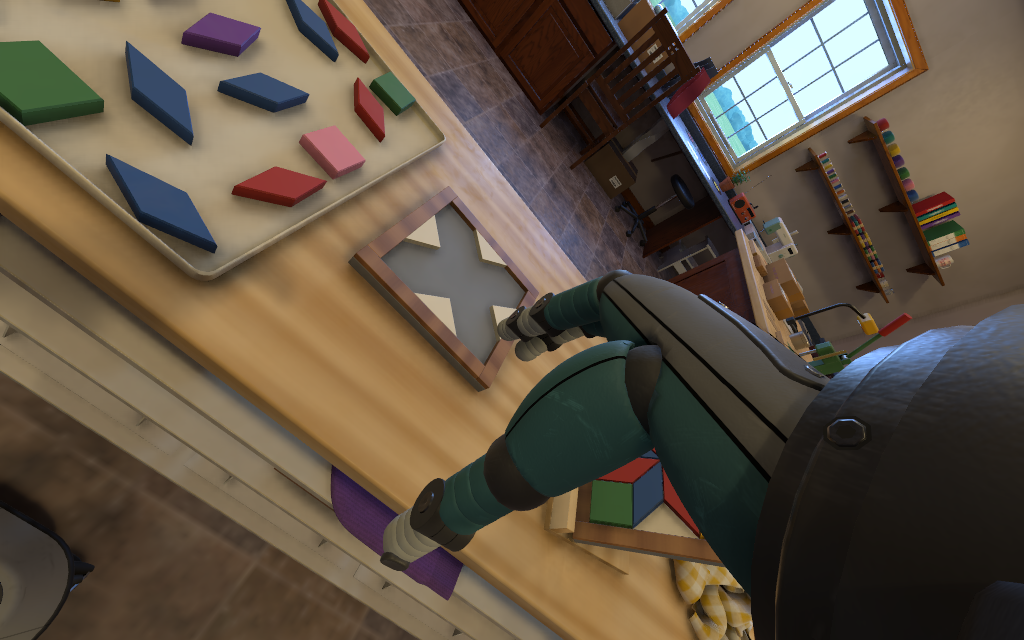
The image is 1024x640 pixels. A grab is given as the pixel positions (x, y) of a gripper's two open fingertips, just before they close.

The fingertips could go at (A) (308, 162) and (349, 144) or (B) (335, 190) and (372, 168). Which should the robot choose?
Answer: A

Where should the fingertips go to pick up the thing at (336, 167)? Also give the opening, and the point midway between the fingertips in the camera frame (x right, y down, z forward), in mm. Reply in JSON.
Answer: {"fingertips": [[308, 129], [355, 180]], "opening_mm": 73, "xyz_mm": [-214, -197, 454]}

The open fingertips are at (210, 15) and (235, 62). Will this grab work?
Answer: Yes

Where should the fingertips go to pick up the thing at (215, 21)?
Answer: [[198, 6], [248, 71]]

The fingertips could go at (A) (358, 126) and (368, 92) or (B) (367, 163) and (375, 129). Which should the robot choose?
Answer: A

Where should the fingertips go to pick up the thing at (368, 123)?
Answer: [[349, 120], [385, 109]]

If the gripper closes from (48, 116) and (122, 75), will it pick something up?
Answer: No

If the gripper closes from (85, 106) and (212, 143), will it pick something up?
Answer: No

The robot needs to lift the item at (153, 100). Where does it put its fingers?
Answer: [[91, 63], [214, 133]]

